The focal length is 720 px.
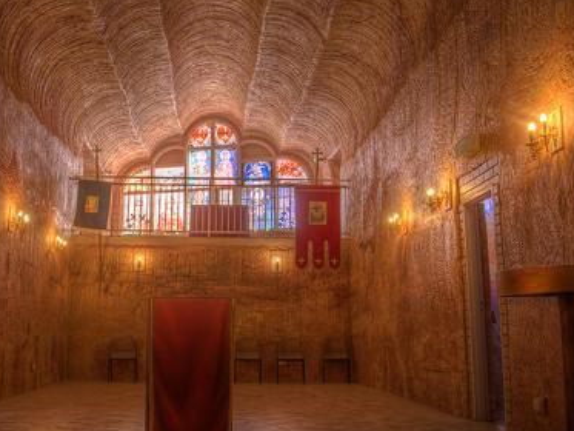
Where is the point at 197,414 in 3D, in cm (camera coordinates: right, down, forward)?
(-70, 154, 570)

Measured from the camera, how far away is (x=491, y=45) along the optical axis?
25.9 ft

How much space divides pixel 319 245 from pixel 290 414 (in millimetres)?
5644

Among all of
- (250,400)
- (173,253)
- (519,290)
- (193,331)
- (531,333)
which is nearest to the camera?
(519,290)

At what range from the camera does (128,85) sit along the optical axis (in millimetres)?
14650

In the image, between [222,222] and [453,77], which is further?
[222,222]

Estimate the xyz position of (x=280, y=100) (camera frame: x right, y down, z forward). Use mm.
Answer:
(-150, -2681, 16873)

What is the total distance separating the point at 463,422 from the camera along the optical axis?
845cm

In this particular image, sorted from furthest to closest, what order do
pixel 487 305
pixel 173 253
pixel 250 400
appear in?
pixel 173 253, pixel 250 400, pixel 487 305

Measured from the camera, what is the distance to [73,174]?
48.8 ft

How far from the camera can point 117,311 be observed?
570 inches

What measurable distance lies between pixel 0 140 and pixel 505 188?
21.8 ft

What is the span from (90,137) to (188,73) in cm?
268

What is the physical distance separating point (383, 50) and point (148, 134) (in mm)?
8939

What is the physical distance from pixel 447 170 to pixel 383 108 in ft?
12.1

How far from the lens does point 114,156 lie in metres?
18.6

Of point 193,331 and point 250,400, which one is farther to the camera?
point 250,400

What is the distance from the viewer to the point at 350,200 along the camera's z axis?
16.1 m

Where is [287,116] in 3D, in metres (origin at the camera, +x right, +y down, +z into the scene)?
(-0.01, -2.43, 17.71)

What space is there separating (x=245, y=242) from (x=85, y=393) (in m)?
4.95

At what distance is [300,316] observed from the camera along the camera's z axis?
15010 mm

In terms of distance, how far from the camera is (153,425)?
564 cm

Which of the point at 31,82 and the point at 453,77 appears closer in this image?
the point at 453,77
